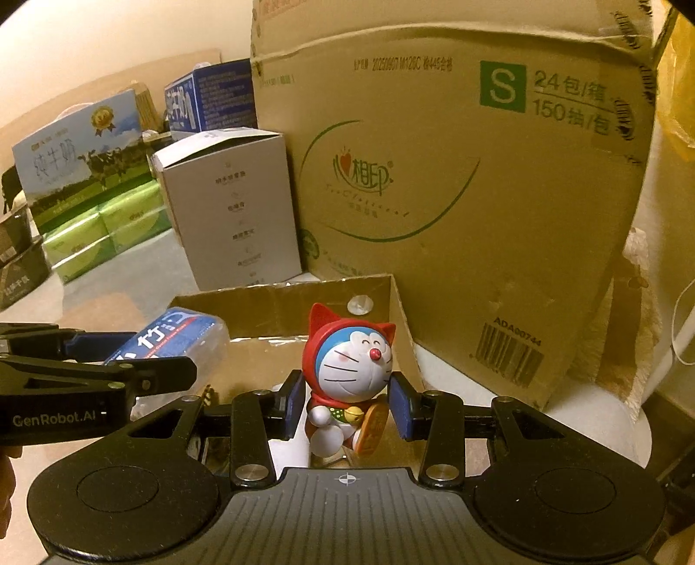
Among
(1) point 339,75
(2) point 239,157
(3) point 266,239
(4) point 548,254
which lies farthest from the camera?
(3) point 266,239

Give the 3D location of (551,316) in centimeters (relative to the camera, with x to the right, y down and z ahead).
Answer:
(13.5, 1.0, 18.3)

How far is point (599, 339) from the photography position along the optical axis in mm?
284

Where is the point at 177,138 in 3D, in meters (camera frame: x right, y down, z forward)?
(-0.294, -0.284, 0.463)

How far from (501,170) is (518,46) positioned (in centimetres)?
7.7

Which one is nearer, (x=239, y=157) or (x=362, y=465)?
(x=362, y=465)

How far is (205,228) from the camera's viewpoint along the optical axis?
306 millimetres

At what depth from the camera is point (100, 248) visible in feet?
1.529

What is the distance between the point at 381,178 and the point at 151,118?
157.5 cm

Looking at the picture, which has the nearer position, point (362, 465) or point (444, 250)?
point (362, 465)

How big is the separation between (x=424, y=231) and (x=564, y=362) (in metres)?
0.142

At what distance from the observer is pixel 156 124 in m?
1.234

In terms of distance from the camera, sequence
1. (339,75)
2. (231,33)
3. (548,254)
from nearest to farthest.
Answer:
(548,254)
(339,75)
(231,33)

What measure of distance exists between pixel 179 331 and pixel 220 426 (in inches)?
4.65

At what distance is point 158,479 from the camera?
0.160 feet

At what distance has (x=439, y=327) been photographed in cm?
27.4

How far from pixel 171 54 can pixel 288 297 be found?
1.765 meters

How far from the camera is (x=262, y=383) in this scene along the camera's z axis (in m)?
0.280

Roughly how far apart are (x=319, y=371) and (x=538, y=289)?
0.149 meters

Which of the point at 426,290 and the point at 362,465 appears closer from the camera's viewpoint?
the point at 362,465

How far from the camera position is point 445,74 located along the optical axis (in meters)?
0.155

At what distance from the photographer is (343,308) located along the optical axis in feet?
1.003

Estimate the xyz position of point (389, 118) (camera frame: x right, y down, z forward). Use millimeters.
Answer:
(31, -130, 205)
